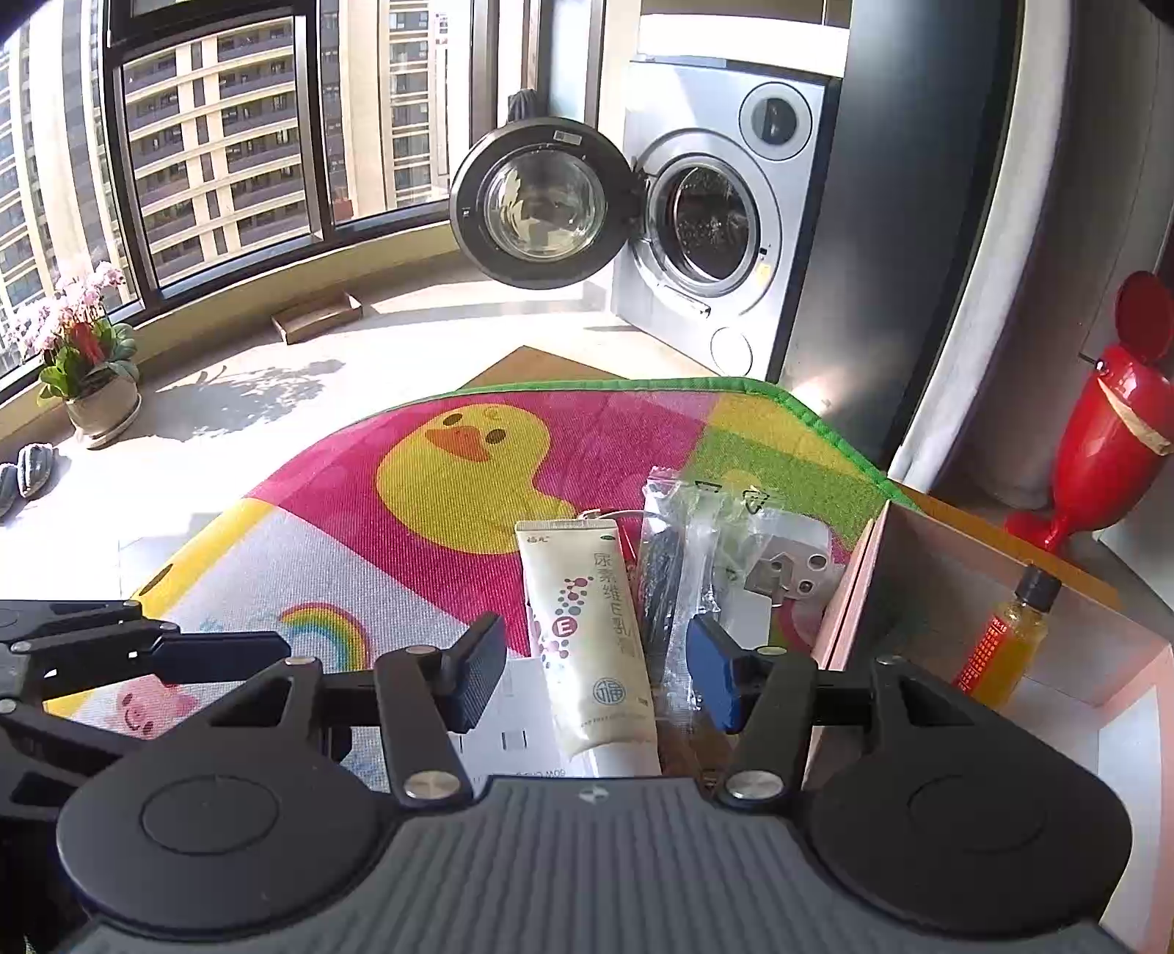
Quick check: width of the cream lotion tube?
A. 2 cm B. 4 cm C. 1 cm
Answer: B. 4 cm
how far apart the pink cardboard box @ <954, 587> and the cream lotion tube @ <587, 646>
A. 10 cm B. 5 cm C. 18 cm D. 32 cm
Answer: C. 18 cm
Next: the white flat box @ <513, 722> or the pink cardboard box @ <954, 587>, which is closer to the camera?
A. the white flat box B. the pink cardboard box
Answer: A. the white flat box
